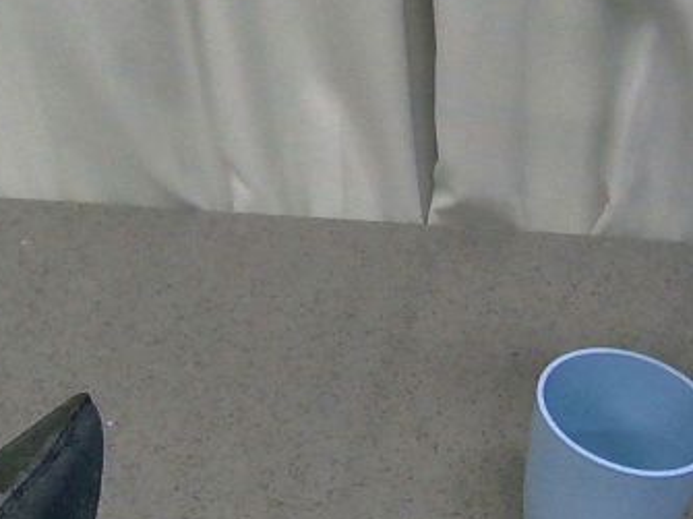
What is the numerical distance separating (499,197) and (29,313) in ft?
1.183

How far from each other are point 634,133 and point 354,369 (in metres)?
0.289

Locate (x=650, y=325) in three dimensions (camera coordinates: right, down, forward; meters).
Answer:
(0.220, 0.048, 0.590)

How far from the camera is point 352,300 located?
1.959 ft

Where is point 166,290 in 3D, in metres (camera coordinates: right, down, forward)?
(-0.130, 0.023, 0.599)

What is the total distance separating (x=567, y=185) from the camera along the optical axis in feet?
2.173

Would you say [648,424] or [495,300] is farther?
[495,300]

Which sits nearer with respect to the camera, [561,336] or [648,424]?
[648,424]

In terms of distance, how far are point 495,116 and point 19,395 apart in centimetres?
38.0

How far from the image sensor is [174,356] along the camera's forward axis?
53.3 cm

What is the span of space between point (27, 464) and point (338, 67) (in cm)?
55.8

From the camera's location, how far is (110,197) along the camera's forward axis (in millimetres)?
695

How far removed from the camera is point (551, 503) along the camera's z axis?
356 millimetres

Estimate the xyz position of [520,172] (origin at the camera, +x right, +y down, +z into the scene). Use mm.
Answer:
(138, -68, 652)

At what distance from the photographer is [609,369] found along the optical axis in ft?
1.250

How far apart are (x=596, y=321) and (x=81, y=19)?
1.418ft

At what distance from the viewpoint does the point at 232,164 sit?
665mm

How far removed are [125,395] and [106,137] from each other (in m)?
0.249

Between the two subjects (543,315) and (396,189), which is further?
(396,189)

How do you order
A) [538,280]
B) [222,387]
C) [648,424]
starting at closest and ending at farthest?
[648,424] < [222,387] < [538,280]

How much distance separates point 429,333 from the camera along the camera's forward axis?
56.8 cm

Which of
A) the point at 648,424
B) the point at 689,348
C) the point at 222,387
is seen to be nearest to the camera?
the point at 648,424

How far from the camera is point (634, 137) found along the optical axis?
63.0 cm
